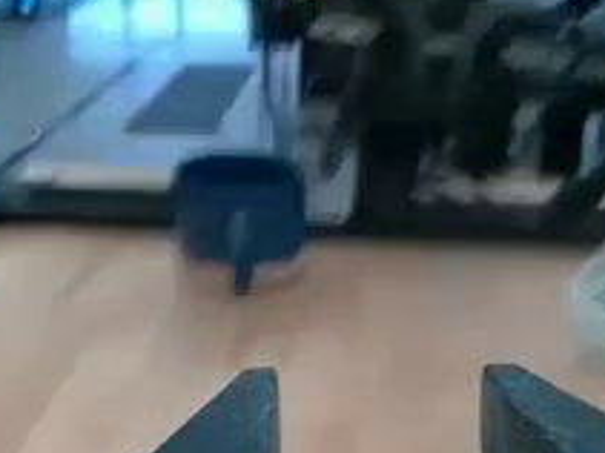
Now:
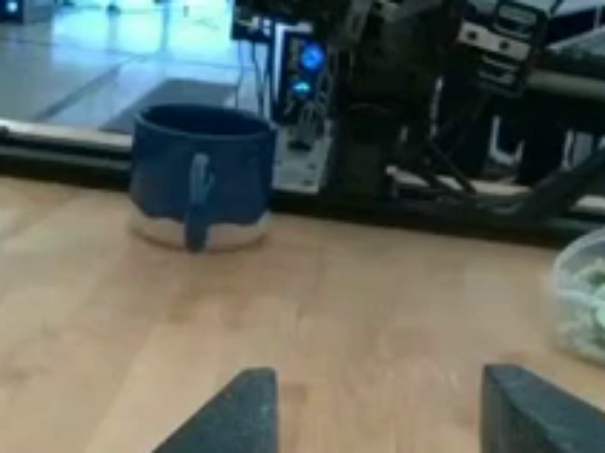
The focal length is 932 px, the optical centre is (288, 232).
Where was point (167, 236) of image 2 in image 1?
[214, 276]
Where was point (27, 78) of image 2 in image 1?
[50, 78]
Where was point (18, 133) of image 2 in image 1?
[65, 182]
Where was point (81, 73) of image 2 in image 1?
[101, 67]
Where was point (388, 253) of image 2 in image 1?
[420, 273]
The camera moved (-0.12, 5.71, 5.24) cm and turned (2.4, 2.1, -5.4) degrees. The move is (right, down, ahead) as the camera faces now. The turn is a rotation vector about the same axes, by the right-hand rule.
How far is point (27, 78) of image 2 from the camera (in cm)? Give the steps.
Same point in image 1: (50, 78)
Lens distortion: small
With the camera's turn undone = (50, 78) rotated by (-2.4, -2.1, 5.4) degrees = (29, 93)
Shift in y = 93 − 78 = 15 px
Pixels from centre = 93 − 232 = -139 px
Depth = (focal length × move down − pixels from centre × move ahead) ÷ shift = (932 × 5.71 − (-139) × 5.24) ÷ 15 = (5321.72 − (-728.36)) ÷ 15 = 6050.08 ÷ 15 = 403.3 cm
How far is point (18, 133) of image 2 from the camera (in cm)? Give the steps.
Same point in image 1: (65, 182)
Lens distortion: small
With the camera's turn undone = (65, 182) rotated by (-2.4, -2.1, 5.4) degrees = (33, 198)
Shift in y = 198 − 133 = 65 px
Pixels from centre = 198 − 232 = -34 px
Depth = (focal length × move down − pixels from centre × move ahead) ÷ shift = (932 × 5.71 − (-34) × 5.24) ÷ 65 = (5321.72 − (-178.16)) ÷ 65 = 5499.88 ÷ 65 = 84.6 cm
